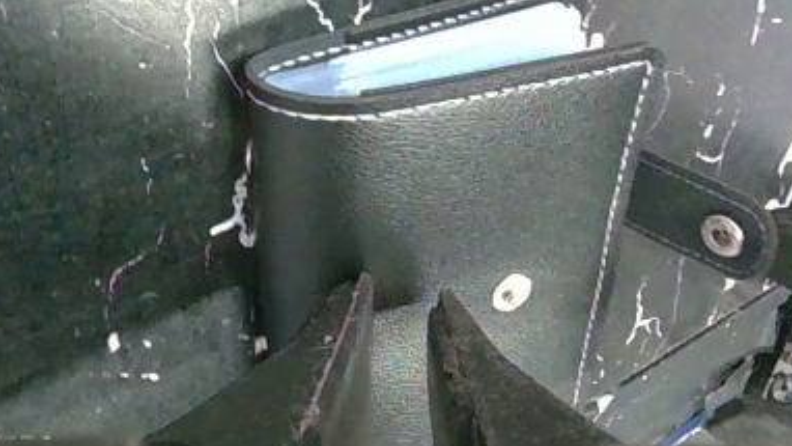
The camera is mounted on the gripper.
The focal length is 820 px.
Query: Which side would I find the snap stud at (515, 291) on relative to my fingers, left or right? Tell me briefly.
Result: Looks like right.
Query: I need the distance between the fingertips and the wallet at (463, 164). Tell me briefly.
Result: Looks like 29mm.
Query: Forward gap along the tool axis between gripper tips and the snap stud at (515, 291)? Tell me briefly.
Result: Roughly 12mm ahead of the tips.
